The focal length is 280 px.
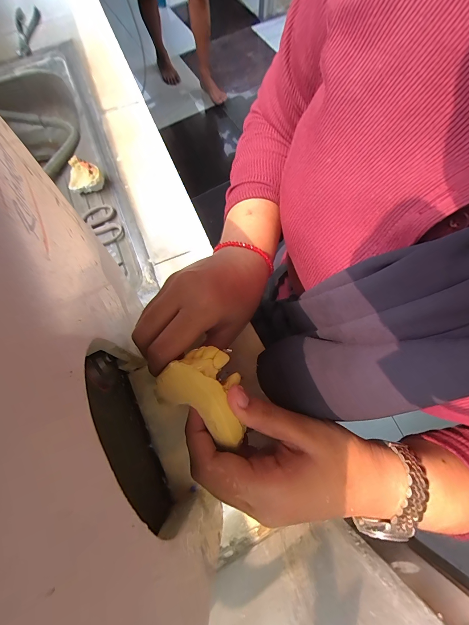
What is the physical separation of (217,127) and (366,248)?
2133mm

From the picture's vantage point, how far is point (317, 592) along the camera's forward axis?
0.203 metres

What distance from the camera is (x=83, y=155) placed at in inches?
20.99

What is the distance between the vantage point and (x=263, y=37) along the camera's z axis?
5.907ft

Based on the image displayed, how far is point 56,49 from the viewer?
0.606m

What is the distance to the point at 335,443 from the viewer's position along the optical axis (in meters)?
0.167

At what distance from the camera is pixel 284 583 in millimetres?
232

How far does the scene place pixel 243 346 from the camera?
0.250 meters

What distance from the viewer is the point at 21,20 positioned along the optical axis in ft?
2.095

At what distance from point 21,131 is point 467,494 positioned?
1.013m

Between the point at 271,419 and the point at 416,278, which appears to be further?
the point at 271,419

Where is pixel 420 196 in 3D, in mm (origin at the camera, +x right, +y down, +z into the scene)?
(100, -62, 148)

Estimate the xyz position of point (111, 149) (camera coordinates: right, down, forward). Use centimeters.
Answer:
(-24.1, -32.0, 54.2)

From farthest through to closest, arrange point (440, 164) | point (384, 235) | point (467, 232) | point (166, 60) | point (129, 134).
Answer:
point (166, 60) → point (129, 134) → point (384, 235) → point (440, 164) → point (467, 232)

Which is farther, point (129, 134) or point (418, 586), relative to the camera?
point (129, 134)

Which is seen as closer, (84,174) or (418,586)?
(418,586)

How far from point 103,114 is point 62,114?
25.0 cm

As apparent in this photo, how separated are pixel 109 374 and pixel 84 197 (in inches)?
17.39

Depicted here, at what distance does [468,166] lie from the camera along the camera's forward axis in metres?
0.133

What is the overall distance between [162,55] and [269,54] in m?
0.723

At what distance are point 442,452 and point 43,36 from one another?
1056mm

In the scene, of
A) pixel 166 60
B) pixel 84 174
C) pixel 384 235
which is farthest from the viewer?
pixel 166 60

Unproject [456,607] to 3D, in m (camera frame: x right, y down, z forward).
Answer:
(0.129, 0.171, 0.160)
